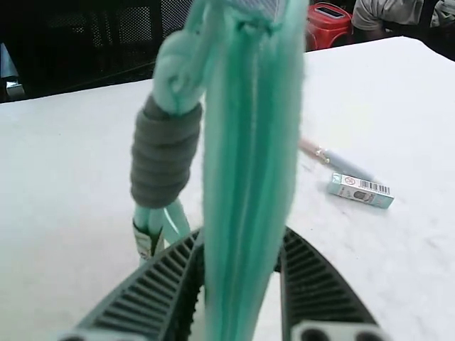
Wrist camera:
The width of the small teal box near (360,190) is two centimetres.
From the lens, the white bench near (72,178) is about thirty-two centimetres away.
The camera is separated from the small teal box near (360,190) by thirty-two centimetres.
